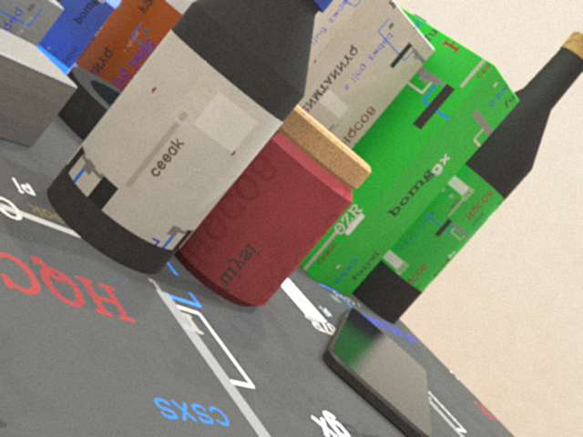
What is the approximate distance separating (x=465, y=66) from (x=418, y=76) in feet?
0.128

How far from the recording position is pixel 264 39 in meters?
0.296

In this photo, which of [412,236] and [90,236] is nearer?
[90,236]

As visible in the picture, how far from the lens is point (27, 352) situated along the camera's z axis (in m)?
0.205

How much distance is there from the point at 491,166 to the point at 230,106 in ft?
1.240

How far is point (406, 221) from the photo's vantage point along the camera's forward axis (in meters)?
0.601

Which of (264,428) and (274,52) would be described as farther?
(274,52)

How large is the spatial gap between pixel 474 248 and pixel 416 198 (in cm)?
341.0

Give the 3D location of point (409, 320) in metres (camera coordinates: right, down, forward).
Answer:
(0.642, 0.552, 3.951)

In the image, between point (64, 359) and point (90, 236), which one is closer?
point (64, 359)

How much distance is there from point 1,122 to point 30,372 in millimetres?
167

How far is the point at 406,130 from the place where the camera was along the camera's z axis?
1.858 ft

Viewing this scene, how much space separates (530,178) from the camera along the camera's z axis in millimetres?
3816

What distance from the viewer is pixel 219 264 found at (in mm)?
361

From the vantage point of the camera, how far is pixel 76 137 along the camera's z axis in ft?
1.429

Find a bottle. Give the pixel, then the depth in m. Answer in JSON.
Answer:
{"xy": [471, 191], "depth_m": 0.625}

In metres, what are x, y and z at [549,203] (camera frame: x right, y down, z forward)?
(1.359, -0.079, 3.822)

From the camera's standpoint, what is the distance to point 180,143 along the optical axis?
0.299 metres

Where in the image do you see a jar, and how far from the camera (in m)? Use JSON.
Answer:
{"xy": [274, 212], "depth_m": 0.357}
